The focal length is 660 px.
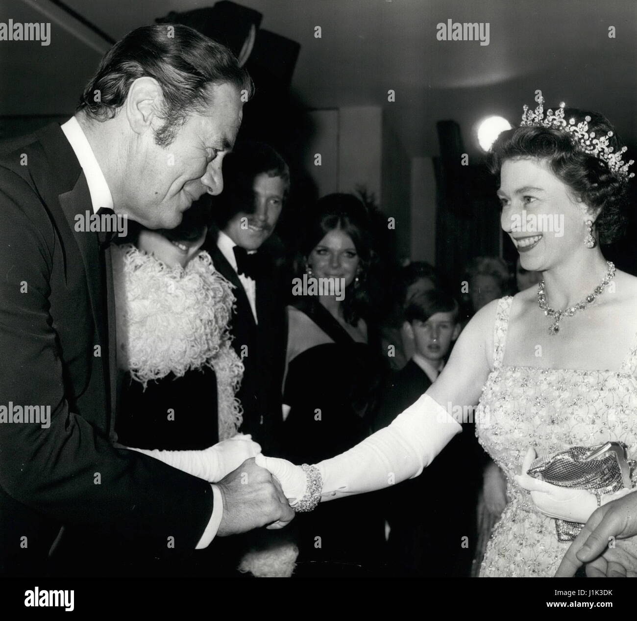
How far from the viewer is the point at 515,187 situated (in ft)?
5.50

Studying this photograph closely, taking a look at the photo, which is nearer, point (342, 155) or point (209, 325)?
point (209, 325)

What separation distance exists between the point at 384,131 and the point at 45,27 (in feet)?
9.26

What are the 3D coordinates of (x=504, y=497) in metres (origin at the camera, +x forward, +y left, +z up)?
(2.45, -0.69, -0.69)

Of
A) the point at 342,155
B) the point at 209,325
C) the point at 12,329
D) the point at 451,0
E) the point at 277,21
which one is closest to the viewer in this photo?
the point at 12,329

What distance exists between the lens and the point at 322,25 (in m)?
3.74

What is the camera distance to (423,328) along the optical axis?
9.40 feet

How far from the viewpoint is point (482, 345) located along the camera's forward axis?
1.80 m

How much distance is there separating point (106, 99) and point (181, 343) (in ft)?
2.34

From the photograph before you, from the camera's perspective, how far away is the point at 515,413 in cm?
168

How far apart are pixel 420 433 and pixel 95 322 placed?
90 cm

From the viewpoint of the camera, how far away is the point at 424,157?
702 cm

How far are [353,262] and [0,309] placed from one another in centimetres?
178

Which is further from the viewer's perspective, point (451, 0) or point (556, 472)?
point (451, 0)

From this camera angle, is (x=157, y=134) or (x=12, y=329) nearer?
(x=12, y=329)

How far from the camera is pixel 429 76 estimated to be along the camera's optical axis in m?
4.54

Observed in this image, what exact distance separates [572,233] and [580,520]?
2.26ft

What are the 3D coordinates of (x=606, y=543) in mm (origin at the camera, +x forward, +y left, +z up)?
(1421, -618, -499)

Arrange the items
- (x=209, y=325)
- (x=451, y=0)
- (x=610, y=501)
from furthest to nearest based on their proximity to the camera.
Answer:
(x=451, y=0)
(x=209, y=325)
(x=610, y=501)

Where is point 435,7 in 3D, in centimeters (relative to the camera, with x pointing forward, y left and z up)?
(329, -58, 150)

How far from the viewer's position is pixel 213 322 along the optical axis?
2016 millimetres

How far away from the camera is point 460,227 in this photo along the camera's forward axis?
661cm
